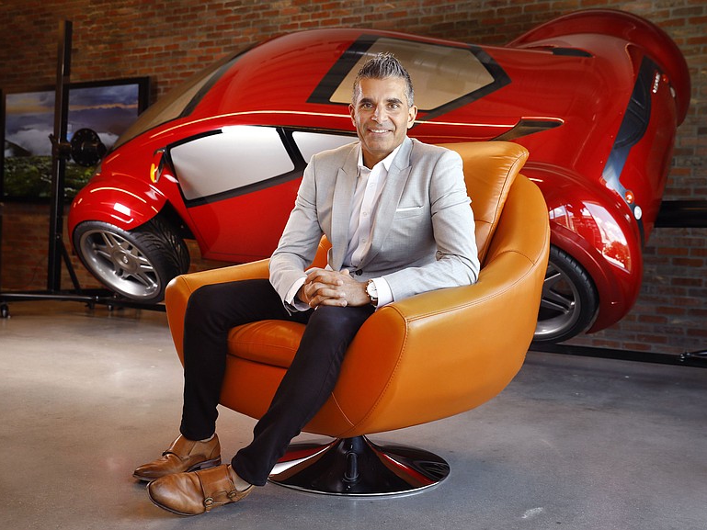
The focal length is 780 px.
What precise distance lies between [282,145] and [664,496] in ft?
7.72

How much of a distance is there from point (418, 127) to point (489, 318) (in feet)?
6.04

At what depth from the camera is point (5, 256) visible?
6.98 m

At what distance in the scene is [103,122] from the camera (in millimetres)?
6329

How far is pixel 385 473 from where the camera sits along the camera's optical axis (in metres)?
2.02

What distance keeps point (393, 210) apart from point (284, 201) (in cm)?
188

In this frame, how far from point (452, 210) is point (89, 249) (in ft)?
9.76

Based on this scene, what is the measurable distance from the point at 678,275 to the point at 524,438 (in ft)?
7.31

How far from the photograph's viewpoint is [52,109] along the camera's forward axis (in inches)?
263

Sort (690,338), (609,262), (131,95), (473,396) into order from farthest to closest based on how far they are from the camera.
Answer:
(131,95) > (690,338) > (609,262) > (473,396)

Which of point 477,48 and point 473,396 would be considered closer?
point 473,396

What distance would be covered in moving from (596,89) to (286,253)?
181cm

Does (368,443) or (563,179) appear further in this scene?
(563,179)

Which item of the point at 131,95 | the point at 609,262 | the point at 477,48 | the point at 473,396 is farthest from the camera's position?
the point at 131,95

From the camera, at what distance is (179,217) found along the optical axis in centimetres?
416

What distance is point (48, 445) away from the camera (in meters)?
2.27

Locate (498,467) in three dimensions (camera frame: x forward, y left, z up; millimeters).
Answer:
(2205, -410, -574)

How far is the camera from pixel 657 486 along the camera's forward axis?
2088 millimetres

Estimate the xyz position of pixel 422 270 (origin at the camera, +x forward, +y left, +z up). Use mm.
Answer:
(1802, -159, -13)

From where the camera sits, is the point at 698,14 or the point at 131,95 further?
the point at 131,95

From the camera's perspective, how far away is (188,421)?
1.95 m

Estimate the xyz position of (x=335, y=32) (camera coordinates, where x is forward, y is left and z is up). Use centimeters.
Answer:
(387, 9, 115)

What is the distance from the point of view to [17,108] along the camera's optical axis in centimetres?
691
